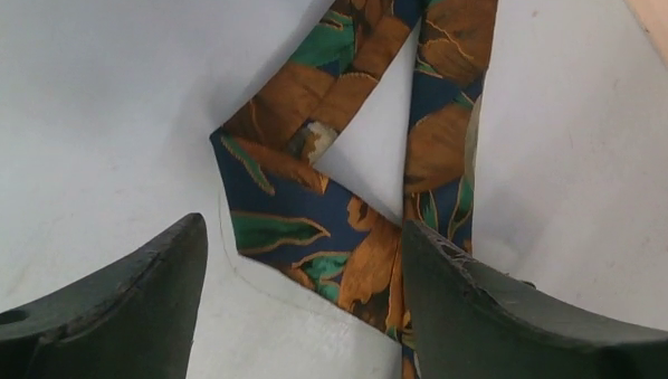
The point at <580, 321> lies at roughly 7.5 centimetres from the camera.
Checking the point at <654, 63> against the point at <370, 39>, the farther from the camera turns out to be the point at <654, 63>.
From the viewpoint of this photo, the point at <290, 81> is 18.8 centimetres away.
